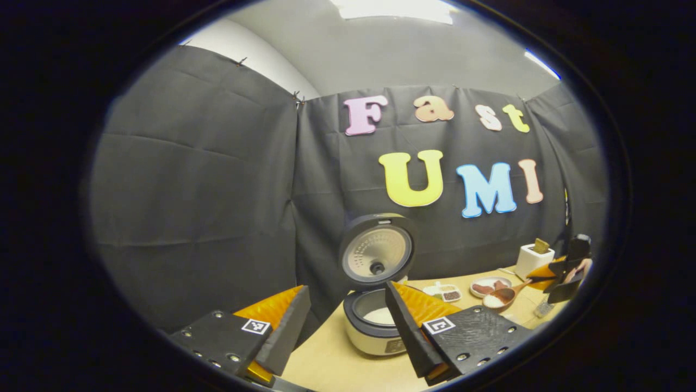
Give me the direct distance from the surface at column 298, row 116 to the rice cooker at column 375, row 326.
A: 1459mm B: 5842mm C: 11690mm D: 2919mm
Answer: A
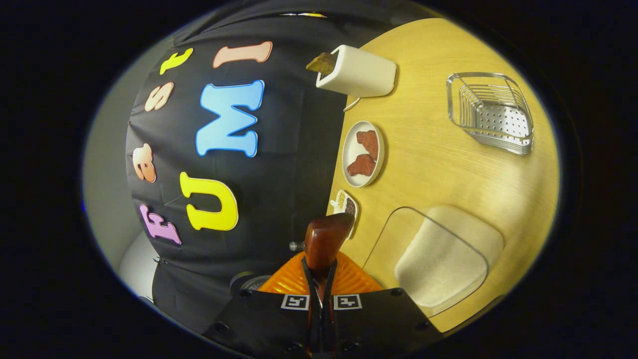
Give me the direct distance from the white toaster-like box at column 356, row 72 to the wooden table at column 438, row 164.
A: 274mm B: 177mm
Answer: A
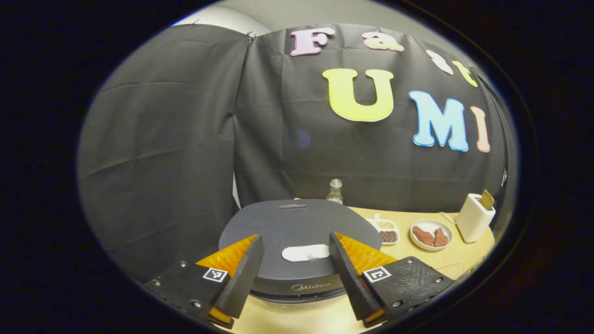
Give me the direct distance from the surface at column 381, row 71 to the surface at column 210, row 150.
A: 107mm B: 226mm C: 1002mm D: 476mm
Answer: C
